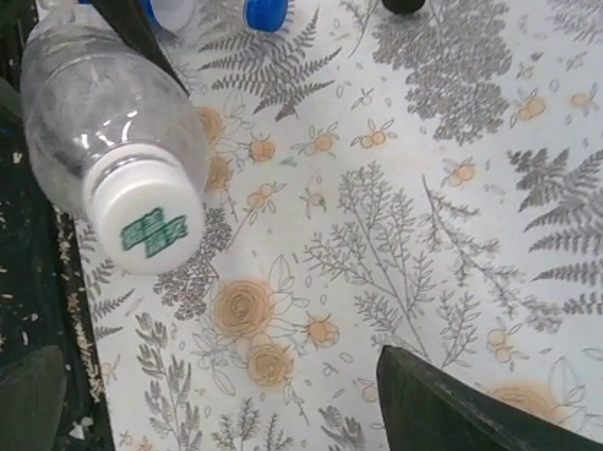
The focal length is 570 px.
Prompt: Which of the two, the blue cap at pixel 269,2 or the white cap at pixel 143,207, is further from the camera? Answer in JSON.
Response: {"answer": "blue cap"}

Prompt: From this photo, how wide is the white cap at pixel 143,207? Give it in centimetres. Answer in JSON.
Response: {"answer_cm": 2.7}

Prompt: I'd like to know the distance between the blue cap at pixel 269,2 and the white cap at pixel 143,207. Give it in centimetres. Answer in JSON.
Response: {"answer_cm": 30.4}

